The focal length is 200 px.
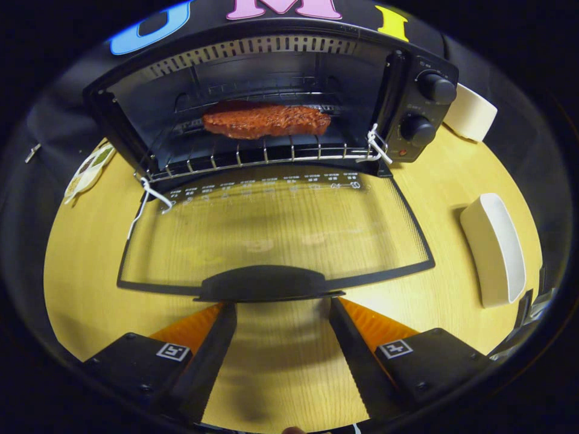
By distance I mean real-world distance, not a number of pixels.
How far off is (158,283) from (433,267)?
0.277 metres

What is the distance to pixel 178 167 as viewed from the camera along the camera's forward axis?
6.74 inches

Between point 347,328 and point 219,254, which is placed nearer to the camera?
point 347,328

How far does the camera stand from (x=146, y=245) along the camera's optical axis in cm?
17.4

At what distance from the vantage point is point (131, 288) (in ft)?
0.478

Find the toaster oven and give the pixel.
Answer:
[275,102]

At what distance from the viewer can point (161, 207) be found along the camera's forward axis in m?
0.193

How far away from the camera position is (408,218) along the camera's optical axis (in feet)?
0.575

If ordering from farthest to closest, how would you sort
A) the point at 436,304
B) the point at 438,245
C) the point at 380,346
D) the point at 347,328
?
the point at 438,245 → the point at 436,304 → the point at 347,328 → the point at 380,346

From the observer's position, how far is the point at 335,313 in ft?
0.405

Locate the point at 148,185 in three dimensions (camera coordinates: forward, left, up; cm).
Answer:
(15.5, 13.7, 3.7)

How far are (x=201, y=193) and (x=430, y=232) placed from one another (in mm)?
257

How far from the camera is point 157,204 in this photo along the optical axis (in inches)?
7.69

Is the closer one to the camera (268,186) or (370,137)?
(370,137)

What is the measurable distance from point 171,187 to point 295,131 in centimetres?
15.6

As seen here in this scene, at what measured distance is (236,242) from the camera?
17.2cm

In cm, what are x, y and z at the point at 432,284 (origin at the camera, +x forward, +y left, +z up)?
(14.0, -13.7, -7.1)

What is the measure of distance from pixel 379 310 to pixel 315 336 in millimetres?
58

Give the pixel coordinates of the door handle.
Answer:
[266, 283]
